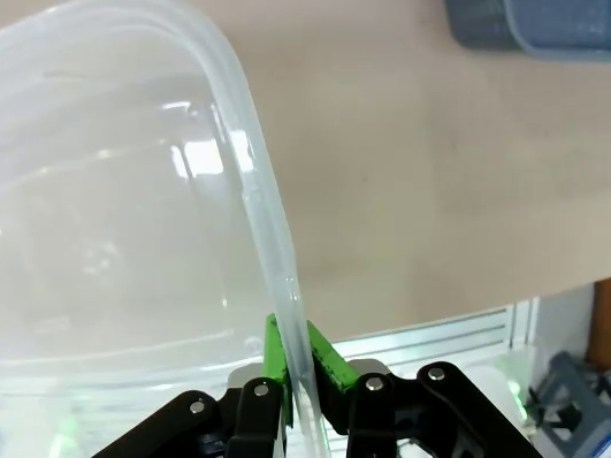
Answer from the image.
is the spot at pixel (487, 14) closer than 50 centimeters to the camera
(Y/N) Y
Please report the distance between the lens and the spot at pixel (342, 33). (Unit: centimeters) 32.0
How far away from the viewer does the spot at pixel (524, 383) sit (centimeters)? 61.1
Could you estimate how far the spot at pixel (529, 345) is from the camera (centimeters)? 60.5
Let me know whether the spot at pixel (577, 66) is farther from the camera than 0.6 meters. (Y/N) N
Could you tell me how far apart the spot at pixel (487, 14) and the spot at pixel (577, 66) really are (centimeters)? 15.8
